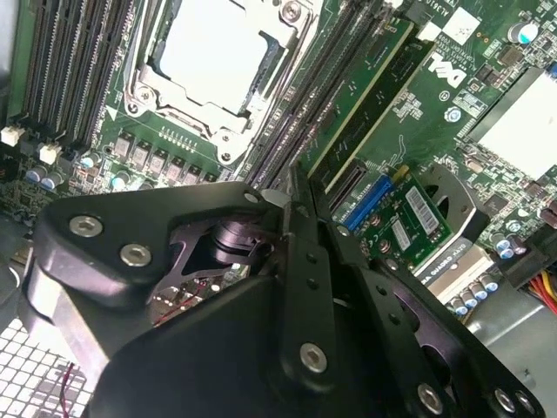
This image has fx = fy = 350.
Operator: How far is the spot at [107, 298] from where the picture was taken in cm? Round it. Leave out the unit.
Robot: 7
Operator: The spot at [139, 75] or the spot at [272, 356], farther from camera?
Robot: spot at [139, 75]
Operator: depth from camera for the spot at [256, 162]
(in cm) Round it. Leave out the unit.
Robot: 20
